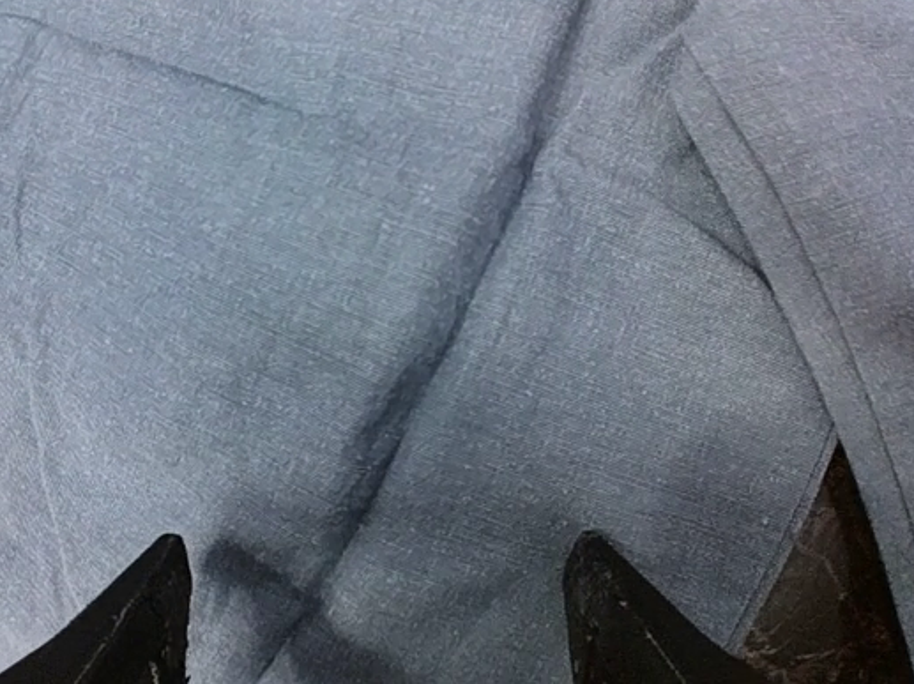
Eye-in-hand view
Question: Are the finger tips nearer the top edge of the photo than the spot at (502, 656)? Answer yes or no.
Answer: yes

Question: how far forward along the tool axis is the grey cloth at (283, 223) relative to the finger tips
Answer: about 0.04 m

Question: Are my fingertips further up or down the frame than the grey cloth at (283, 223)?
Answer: down

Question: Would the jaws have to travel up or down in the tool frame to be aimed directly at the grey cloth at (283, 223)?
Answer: up

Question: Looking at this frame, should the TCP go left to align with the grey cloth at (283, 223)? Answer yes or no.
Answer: yes

